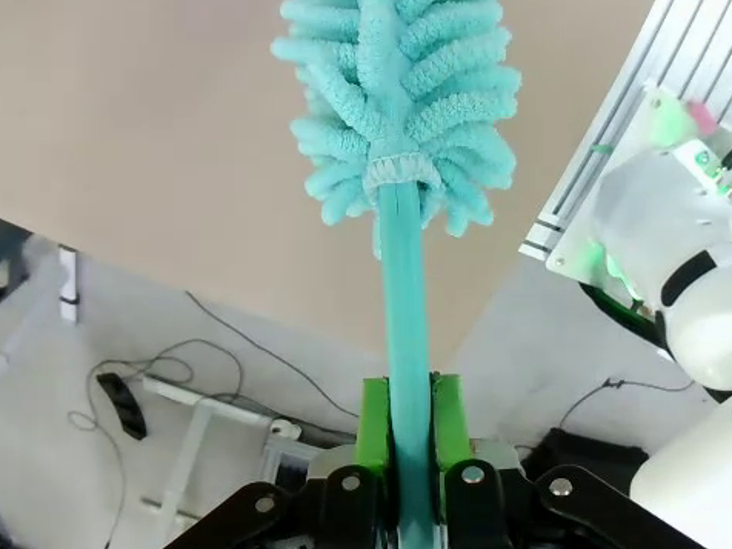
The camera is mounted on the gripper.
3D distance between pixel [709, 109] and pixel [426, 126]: 0.53 m
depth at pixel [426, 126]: 0.13 m
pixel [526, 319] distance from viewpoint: 1.60 m
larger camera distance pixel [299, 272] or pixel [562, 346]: Pixel [562, 346]
